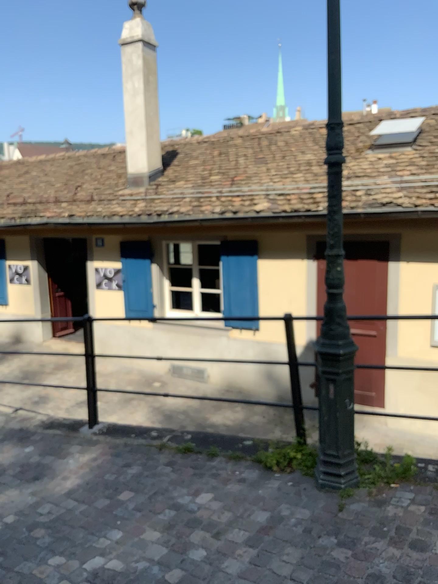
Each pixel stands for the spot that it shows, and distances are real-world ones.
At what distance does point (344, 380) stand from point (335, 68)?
1.72m

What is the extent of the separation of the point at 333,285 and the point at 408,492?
124 centimetres

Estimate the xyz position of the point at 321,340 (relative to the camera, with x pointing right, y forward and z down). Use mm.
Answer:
(578, 2801, 282)

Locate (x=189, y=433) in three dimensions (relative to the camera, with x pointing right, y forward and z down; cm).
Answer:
(-24, 395, 115)

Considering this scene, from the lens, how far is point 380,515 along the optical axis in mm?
2576

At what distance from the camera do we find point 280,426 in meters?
3.73

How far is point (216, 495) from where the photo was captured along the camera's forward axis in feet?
9.75

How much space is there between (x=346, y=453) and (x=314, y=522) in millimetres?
458

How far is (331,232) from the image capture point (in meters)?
2.78

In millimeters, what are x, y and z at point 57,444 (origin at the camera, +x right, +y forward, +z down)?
(-1366, 4137, 1296)

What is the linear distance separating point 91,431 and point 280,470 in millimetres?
1947

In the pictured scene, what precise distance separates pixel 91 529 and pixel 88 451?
3.88ft

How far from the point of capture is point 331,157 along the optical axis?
8.83 ft

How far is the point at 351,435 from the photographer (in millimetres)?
2926

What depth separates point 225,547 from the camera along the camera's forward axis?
2.48 meters

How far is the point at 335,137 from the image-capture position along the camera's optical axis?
272 cm

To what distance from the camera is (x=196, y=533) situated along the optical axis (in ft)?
8.58

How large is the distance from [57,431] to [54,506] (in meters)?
1.48
